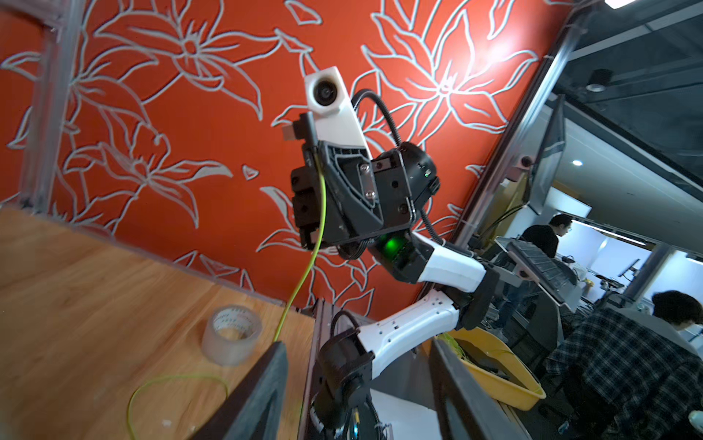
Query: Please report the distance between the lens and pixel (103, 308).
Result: About 425 mm
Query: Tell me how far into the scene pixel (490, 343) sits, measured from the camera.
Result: About 860 mm
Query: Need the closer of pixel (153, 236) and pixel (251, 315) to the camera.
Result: Pixel (251, 315)
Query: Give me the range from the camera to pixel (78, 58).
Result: About 550 mm
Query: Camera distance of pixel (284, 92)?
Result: About 595 mm
